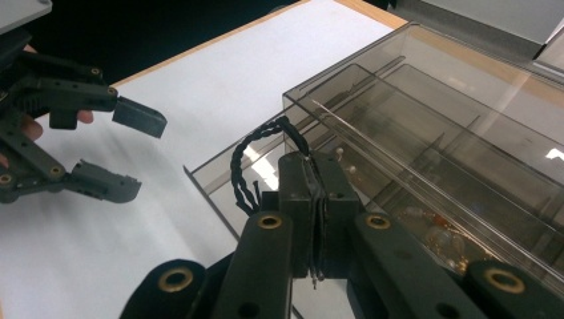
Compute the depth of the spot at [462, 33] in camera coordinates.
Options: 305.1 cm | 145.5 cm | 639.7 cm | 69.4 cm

145.5 cm

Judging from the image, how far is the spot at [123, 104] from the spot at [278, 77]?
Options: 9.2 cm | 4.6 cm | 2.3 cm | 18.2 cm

18.2 cm

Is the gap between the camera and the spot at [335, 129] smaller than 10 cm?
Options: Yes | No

No

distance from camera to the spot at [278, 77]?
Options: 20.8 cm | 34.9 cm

34.9 cm

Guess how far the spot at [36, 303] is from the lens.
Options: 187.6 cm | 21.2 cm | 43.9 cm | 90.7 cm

21.2 cm

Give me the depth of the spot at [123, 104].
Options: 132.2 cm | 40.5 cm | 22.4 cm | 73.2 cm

22.4 cm

